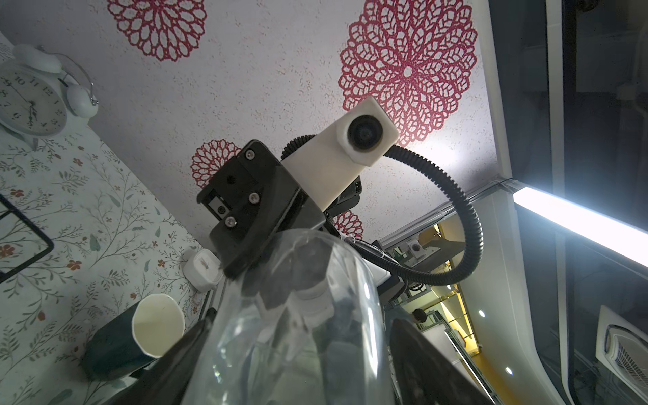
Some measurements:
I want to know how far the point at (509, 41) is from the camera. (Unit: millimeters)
about 1812 mm
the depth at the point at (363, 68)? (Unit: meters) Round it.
about 0.60 m
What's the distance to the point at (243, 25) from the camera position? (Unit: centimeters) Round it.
about 53 cm
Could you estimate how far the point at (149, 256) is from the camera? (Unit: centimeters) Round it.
about 50 cm
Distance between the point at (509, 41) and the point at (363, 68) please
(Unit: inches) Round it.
about 83 in
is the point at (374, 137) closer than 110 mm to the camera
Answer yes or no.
no
